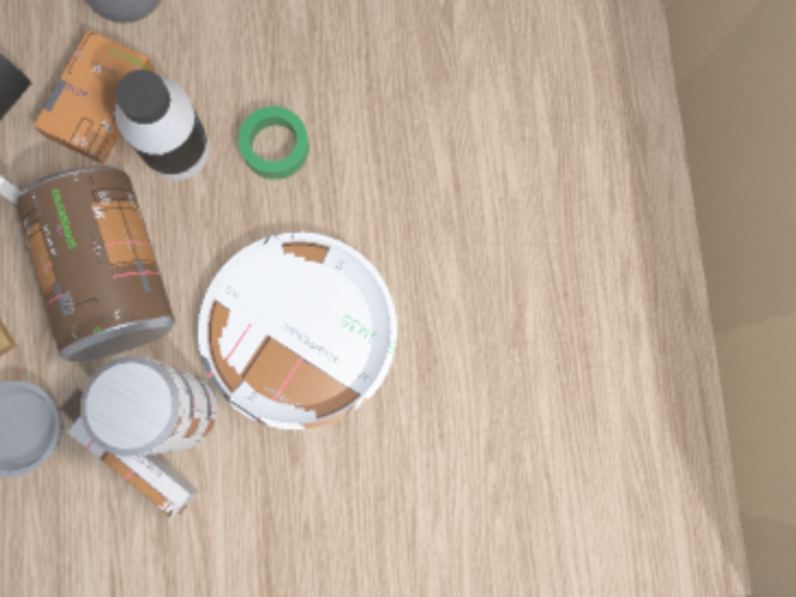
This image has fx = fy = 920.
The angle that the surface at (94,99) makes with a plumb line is 90°.
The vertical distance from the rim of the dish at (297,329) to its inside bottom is 19 millimetres.
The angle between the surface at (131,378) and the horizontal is 0°.
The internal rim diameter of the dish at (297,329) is 123 millimetres.
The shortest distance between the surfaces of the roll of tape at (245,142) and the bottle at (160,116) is 22 millimetres.
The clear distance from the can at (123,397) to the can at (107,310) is 22 millimetres.
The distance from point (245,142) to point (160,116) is 89 millimetres.
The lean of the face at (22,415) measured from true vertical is 90°.
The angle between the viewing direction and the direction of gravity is 9°.
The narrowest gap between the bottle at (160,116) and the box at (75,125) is 16 millimetres.
